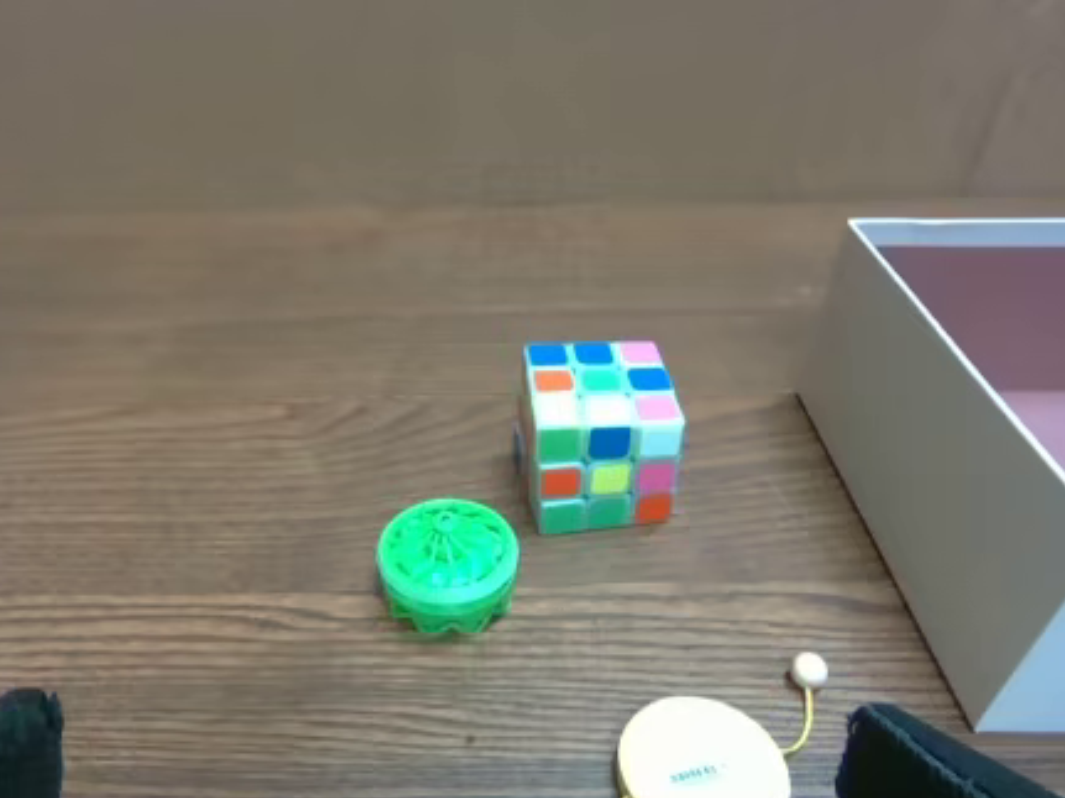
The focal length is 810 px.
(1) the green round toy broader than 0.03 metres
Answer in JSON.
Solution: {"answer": true}
